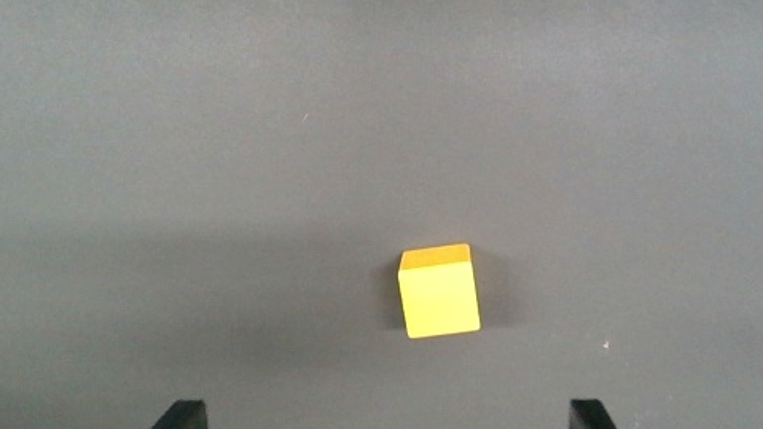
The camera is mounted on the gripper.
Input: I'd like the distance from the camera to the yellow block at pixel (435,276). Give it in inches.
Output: 16.3 in
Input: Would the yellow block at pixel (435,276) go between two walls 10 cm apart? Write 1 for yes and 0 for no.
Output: 1
